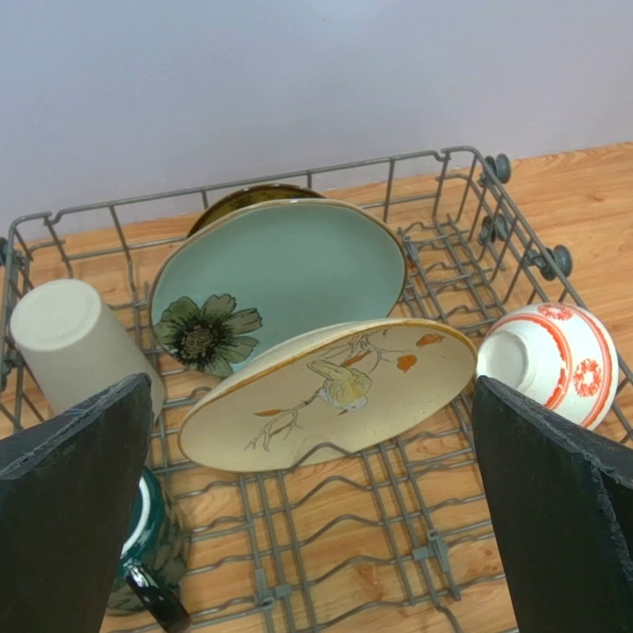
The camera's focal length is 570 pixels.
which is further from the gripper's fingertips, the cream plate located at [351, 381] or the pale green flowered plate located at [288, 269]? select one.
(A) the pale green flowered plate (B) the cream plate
A
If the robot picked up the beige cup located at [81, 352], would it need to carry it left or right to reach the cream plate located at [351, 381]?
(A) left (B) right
B
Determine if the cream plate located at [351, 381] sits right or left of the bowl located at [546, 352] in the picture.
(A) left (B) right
A
